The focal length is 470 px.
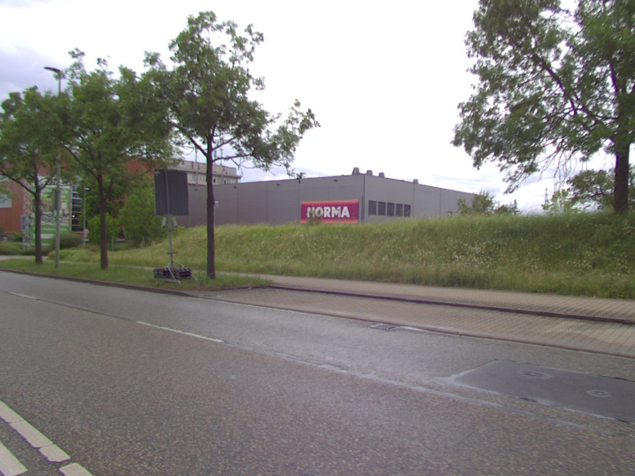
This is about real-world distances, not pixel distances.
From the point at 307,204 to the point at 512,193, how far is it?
201ft

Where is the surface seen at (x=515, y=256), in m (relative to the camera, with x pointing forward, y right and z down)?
(15.87, 6.84, 0.63)

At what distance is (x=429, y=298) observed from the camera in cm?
1233

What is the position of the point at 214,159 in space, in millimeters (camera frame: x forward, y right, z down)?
(16281, -3435, -2588)

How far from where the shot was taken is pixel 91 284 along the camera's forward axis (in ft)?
65.4

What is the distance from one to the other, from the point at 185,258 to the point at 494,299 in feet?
73.1

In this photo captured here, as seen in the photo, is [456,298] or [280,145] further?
[280,145]

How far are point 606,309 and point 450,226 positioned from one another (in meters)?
11.0

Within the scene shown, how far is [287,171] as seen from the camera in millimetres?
15469

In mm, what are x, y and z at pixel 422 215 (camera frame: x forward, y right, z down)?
(22799, 5145, -1076)

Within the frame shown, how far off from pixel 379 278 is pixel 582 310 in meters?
7.79

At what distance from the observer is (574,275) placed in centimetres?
1227

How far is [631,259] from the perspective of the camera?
13.6 meters

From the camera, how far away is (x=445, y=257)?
705 inches

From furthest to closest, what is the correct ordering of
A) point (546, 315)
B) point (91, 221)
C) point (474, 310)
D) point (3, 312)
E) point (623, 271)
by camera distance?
point (91, 221)
point (623, 271)
point (3, 312)
point (474, 310)
point (546, 315)

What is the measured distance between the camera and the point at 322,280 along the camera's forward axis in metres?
18.2

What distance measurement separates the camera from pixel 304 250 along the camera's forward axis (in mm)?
24059

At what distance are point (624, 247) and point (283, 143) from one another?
1091 centimetres

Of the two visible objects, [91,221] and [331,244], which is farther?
[91,221]

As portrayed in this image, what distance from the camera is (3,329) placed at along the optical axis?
9024 mm

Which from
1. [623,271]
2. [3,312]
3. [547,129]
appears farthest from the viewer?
[547,129]

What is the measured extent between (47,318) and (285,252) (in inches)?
584

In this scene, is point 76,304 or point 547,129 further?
point 547,129
